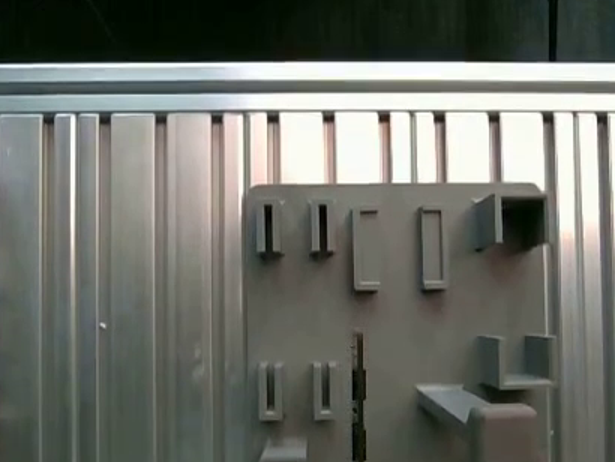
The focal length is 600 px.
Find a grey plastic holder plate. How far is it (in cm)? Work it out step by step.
Pixel: (396, 263)
Endpoints: (248, 343), (527, 337)
Span in pixels = sqrt((527 - 248)^2 + (343 - 337)^2) = 279 px
Actual span ≈ 19.4 cm
Distance from the camera = focal length * actual span / span in pixels = 600 * 19.4 / 279 = 41.7 cm
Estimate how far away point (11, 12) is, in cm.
123.9
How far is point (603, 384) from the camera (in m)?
0.421
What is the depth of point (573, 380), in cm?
42.0
